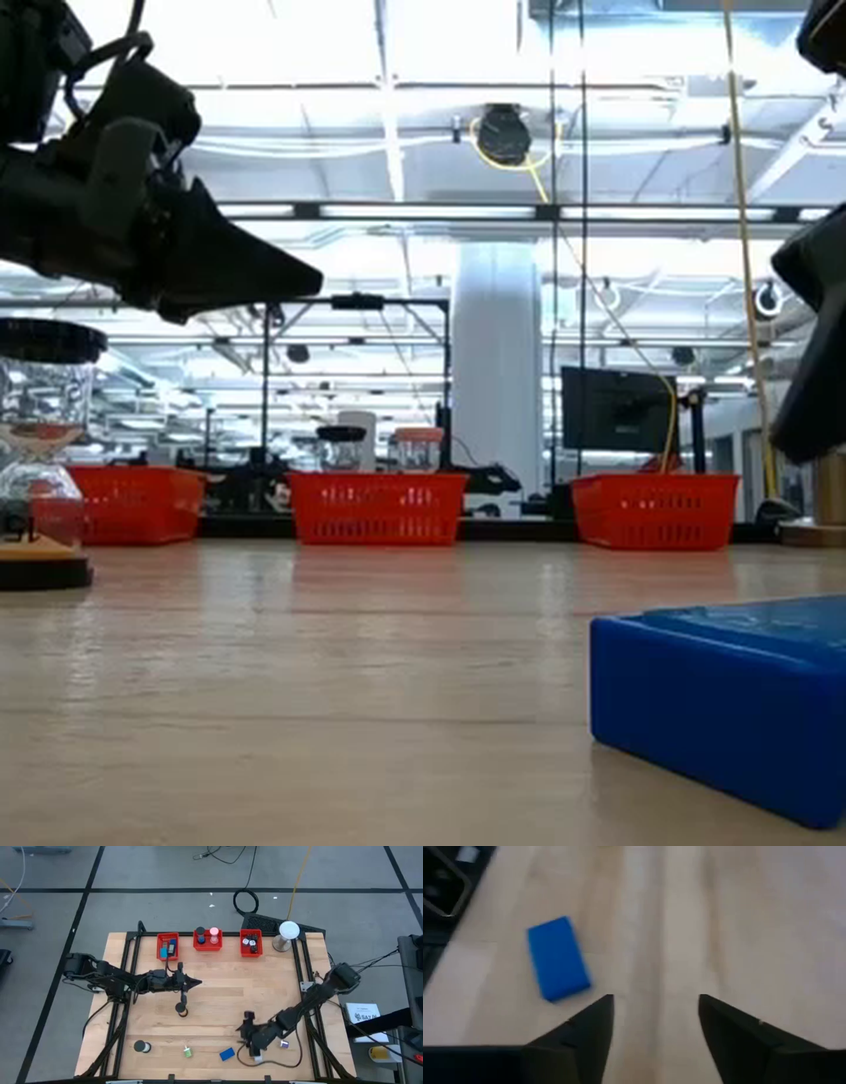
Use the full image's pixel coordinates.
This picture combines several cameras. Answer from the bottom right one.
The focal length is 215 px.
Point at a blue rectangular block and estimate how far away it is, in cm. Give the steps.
Position in the image: (558, 959)
Edges: (544, 922), (569, 996)
Size in the image = √((569 − 544)² + (996 − 922)²) = 78 px
Real size ≈ 6.0 cm
Distance = focal length × real size / size in the image = 215 × 6.0 / 78 = 16.5 cm
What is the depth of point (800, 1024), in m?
0.149
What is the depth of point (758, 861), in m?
0.218
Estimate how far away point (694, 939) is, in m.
0.180
